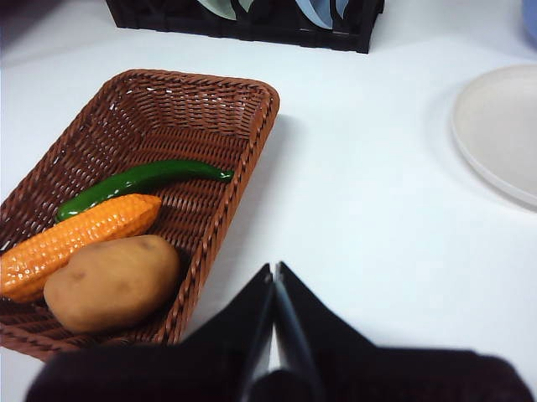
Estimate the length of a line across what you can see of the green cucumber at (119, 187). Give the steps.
Real size ≈ 13.6 cm
Edge pixels: (64, 201), (213, 166)
Apparent size = √((213 - 64)² + (201 - 166)²) = 153 px
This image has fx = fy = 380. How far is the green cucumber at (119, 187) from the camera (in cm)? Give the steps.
Depth = focal length · real size / apparent size = 380 · 13.6 / 153 = 33.8 cm
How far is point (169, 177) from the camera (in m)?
0.367
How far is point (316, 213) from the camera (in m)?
0.364
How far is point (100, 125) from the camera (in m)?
0.393
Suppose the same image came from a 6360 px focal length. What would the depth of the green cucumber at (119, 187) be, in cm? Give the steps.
Depth = focal length · real size / apparent size = 6360 · 13.6 / 153 = 565.3 cm
